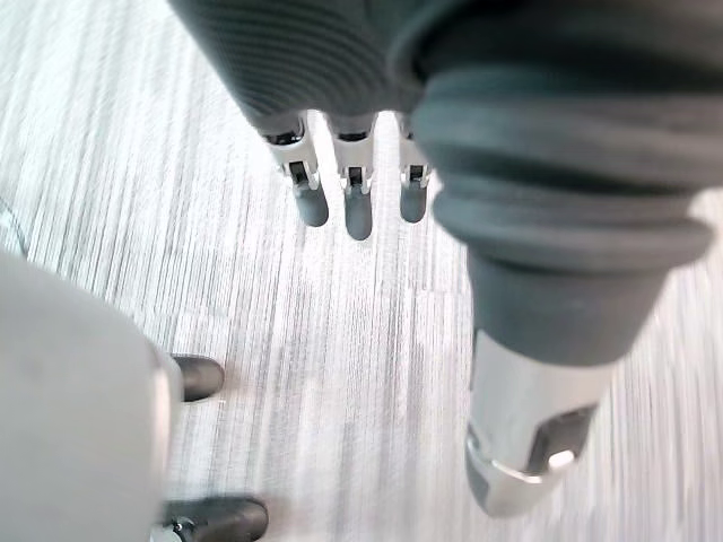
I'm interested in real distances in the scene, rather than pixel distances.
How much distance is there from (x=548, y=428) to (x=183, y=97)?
698mm

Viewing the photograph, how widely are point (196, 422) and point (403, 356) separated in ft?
1.109

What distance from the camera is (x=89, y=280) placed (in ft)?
1.626

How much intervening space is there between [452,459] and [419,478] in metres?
0.068

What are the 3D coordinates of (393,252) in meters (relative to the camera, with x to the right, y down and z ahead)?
(0.041, -0.052, 0.616)

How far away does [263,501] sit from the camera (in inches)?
20.07

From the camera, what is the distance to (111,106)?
539mm

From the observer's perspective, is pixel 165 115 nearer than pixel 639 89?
No

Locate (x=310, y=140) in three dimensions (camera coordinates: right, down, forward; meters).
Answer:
(-0.019, -0.045, 0.108)

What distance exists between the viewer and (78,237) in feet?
1.641

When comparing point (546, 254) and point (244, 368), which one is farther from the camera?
point (244, 368)

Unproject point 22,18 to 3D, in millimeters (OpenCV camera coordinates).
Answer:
(-545, -409, 508)

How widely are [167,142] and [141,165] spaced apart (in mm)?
55

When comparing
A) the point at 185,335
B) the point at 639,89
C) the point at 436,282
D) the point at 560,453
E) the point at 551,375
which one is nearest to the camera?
the point at 639,89

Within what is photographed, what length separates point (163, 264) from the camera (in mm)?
530

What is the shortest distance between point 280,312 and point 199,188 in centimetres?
24.3

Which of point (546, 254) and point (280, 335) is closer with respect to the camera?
point (546, 254)

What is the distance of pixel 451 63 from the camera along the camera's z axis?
4.3 centimetres

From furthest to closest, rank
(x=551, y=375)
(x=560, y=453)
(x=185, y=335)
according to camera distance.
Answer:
(x=185, y=335), (x=560, y=453), (x=551, y=375)

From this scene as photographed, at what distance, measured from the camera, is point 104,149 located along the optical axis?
527mm

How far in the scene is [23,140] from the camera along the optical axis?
490 millimetres

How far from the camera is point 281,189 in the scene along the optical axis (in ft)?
1.925

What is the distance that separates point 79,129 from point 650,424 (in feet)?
4.084
